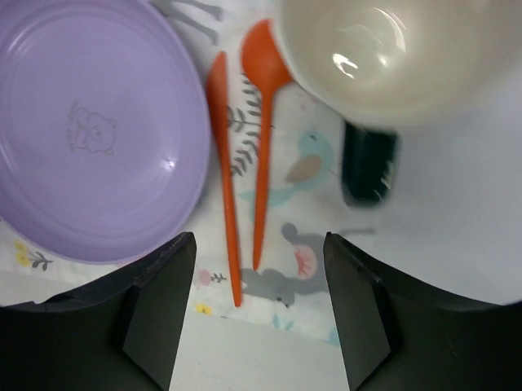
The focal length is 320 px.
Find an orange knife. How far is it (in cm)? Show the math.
Position in the image: (226, 187)
Edge pixels: (215, 59), (231, 290)
Size in pixels = √((231 − 215)² + (290 − 59)²) = 232 px
Real size ≈ 17.0 cm
Depth = focal length × real size ÷ size in pixels = 320 × 17.0 ÷ 232 = 23.4 cm
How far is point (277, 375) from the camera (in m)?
0.274
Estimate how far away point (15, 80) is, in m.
0.236
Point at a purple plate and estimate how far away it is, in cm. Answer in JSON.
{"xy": [90, 131], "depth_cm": 23.8}
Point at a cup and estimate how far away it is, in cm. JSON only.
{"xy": [367, 49], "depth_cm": 19.7}
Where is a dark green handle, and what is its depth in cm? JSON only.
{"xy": [369, 163], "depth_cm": 12.3}
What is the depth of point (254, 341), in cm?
26.8
